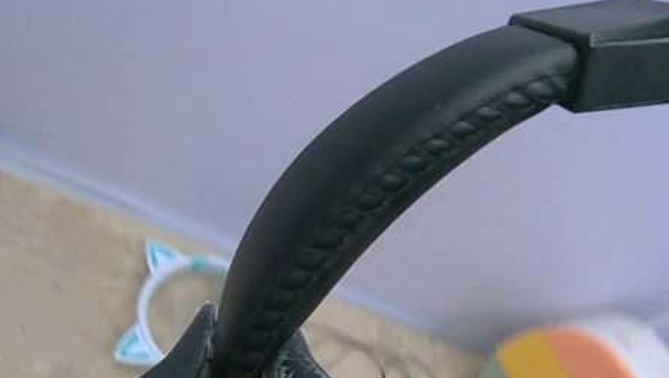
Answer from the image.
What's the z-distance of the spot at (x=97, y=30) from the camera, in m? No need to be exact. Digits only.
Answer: 0.66
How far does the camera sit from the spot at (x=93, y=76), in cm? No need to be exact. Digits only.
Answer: 70
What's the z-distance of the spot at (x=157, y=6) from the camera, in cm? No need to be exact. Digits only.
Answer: 64
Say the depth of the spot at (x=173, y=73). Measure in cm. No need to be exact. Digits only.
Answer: 70
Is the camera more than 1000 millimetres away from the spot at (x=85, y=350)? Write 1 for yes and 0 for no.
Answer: 0
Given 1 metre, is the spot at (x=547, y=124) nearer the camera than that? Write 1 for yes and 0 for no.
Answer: 1
